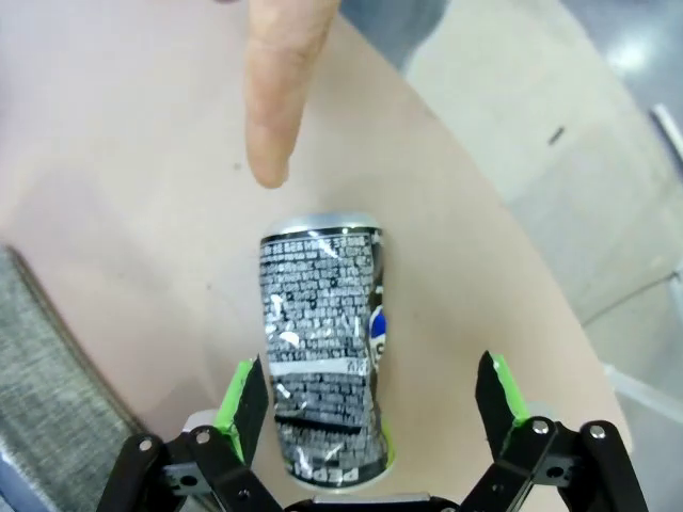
Operator: Along the viewing direction, how far away is the crushed dark can at pixel <320, 341>? Roughly is fine.
Robot: roughly 14 centimetres
Operator: Report the depth value at point <537, 288>. Roughly is fine.
Robot: roughly 19 centimetres
Operator: What depth would a depth sensor at the camera report for point <345, 102>? Roughly is fine.
Robot: roughly 19 centimetres
Operator: How far off is point <36, 468> from whoever took this picture? Roughly is fine.
Robot: roughly 12 centimetres
